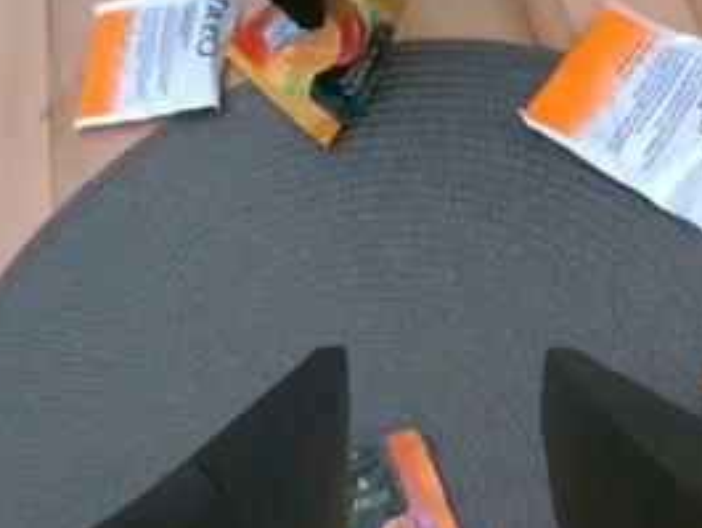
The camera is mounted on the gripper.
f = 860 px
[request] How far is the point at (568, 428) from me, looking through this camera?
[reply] Close to 4 inches.
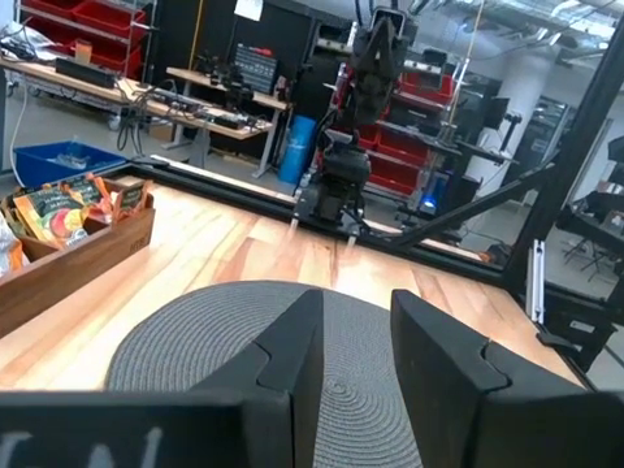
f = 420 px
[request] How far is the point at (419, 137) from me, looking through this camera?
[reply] Close to 168 inches.
